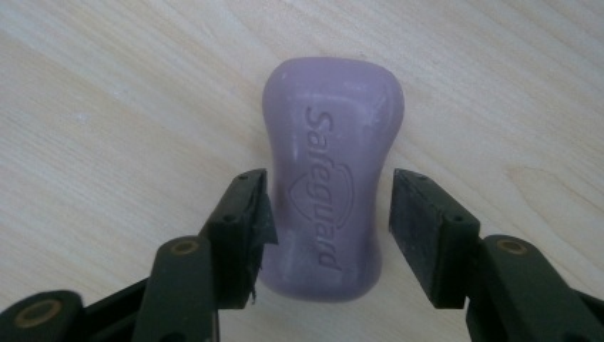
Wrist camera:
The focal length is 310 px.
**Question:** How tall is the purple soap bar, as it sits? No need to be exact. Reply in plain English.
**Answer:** I'd say 31 millimetres.

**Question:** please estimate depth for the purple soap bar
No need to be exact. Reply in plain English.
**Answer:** Roughly 107 millimetres.

